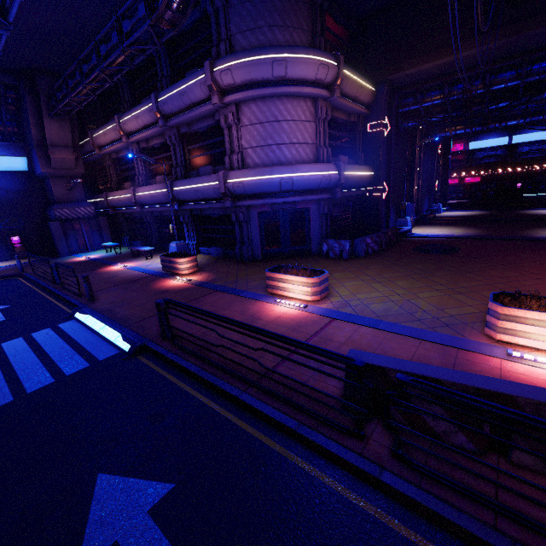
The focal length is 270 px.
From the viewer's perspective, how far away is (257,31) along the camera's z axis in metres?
11.9

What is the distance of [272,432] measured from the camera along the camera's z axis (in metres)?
4.33

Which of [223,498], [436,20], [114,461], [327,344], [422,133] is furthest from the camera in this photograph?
[422,133]

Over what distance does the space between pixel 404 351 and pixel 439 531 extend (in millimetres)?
3224

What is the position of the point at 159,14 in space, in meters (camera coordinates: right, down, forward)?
(-4.14, -9.49, 10.01)

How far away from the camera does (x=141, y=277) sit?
1352cm

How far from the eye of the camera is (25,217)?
74.7ft

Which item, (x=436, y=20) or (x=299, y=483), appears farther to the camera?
(x=436, y=20)

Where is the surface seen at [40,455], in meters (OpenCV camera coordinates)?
(-3.62, 2.85, 4.25)

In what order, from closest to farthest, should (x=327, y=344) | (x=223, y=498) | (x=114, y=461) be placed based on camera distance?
1. (x=223, y=498)
2. (x=114, y=461)
3. (x=327, y=344)

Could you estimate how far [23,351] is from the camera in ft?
24.9

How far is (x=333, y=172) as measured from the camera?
13.6 meters

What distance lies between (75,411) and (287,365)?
4.09m

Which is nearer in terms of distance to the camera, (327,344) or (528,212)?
(327,344)

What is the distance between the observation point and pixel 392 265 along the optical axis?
12.0m

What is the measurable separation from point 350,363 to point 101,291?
38.8 feet

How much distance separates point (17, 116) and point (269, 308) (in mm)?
25841

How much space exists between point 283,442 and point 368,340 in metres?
3.16

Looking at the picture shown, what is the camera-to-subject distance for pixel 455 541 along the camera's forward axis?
2.84 meters

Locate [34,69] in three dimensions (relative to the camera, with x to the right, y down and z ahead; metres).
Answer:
(-15.91, -13.58, 18.22)

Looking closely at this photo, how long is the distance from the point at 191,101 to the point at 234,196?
5.25m

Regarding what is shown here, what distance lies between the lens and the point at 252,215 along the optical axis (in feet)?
47.4

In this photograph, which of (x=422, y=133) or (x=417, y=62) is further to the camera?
(x=422, y=133)
